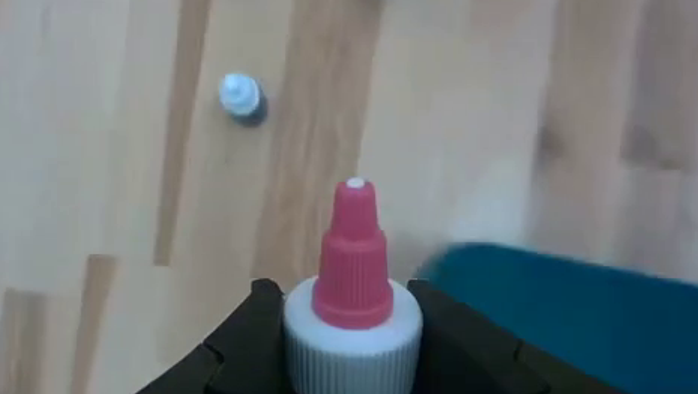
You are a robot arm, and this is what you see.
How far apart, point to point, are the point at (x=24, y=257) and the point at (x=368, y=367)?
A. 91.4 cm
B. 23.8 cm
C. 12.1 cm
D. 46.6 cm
B. 23.8 cm

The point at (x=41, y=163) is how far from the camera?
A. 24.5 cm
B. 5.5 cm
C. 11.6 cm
A. 24.5 cm

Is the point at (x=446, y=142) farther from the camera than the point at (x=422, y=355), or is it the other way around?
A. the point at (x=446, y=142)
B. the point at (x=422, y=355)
A. the point at (x=446, y=142)

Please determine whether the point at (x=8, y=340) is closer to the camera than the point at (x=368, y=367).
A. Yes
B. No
B. No

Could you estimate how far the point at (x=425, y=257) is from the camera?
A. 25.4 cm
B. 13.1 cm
A. 25.4 cm

